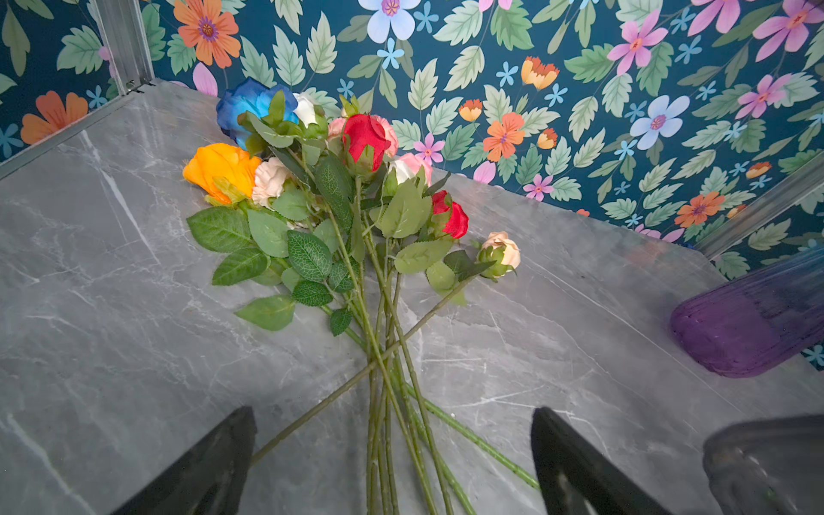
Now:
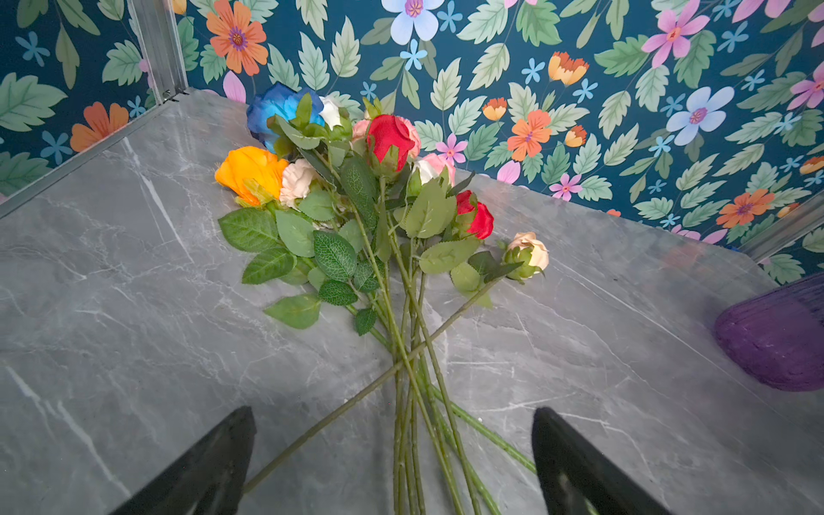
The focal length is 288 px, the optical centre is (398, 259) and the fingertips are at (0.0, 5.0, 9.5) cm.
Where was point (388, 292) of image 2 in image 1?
[363, 292]
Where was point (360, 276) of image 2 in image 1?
[335, 276]
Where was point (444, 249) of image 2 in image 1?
[419, 249]
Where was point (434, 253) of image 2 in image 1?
[409, 253]
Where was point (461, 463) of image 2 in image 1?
[433, 458]
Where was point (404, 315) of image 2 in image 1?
[379, 314]
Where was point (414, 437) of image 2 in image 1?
[387, 435]
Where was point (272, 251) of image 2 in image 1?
[244, 252]
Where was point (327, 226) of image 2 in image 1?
[302, 225]
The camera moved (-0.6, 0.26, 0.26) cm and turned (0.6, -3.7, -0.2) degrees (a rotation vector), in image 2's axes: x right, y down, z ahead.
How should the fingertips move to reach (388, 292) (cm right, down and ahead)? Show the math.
In image 1: (363, 292)
Lens distortion: small
Corrected for the turn = (363, 292) rotated by (-0.6, 3.7, 0.2) degrees = (382, 295)
Disparity in x = 382 - 388 = -6 px, too small to triangulate
Depth by eye ~ 24.9 cm
Right of the camera ~ -0.9 cm
Down from the camera ~ 2.7 cm
From the fingertips = (right, down, depth) - fingertips = (-0.9, 2.7, 24.9) - (0.0, 5.0, 9.5) = (-0.9, -2.3, 15.4) cm
Between the fingers? no
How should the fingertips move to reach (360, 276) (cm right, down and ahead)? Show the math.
In image 1: (335, 276)
Lens distortion: small
Corrected for the turn = (335, 276) rotated by (-0.6, 3.7, 0.2) degrees = (354, 279)
Disparity in x = 354 - 360 = -6 px, too small to triangulate
Depth by eye ~ 27.0 cm
Right of the camera = (x - centre x) * depth / focal length = (360 - 398) * 27.0 / 288 = -3.6 cm
Down from the camera = (y - centre y) * depth / focal length = (276 - 259) * 27.0 / 288 = 1.6 cm
From the fingertips = (right, down, depth) - fingertips = (-3.6, 1.6, 27.0) - (0.0, 5.0, 9.5) = (-3.6, -3.4, 17.5) cm
Between the fingers? no
